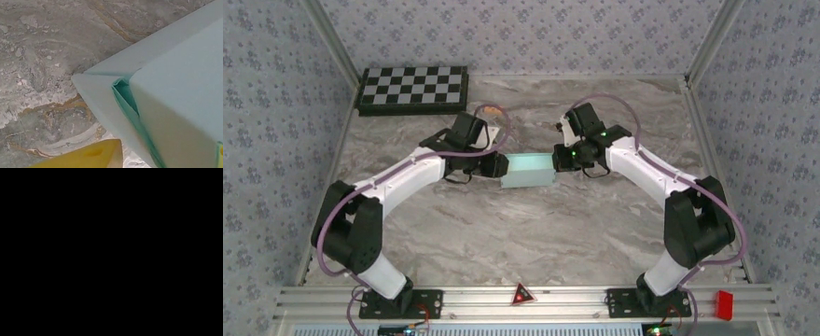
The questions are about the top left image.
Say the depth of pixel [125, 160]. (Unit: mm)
202 millimetres
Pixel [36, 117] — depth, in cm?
18.7 centimetres
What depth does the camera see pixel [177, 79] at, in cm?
8.3 centimetres
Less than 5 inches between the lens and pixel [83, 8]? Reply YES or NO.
NO
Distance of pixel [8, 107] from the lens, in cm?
18.4 centimetres
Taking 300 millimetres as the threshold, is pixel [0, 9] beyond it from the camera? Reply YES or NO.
NO
